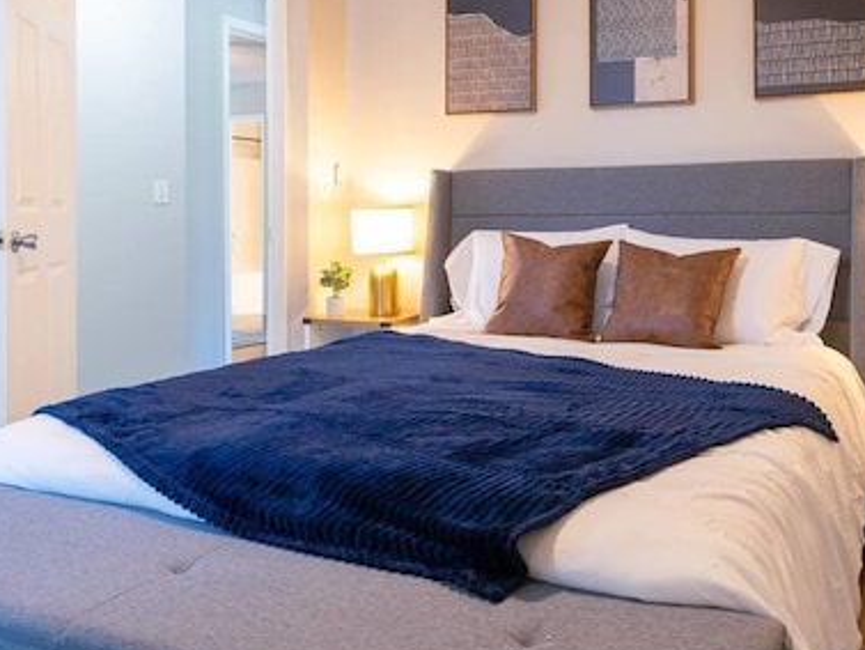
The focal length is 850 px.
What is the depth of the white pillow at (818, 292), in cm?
293.6
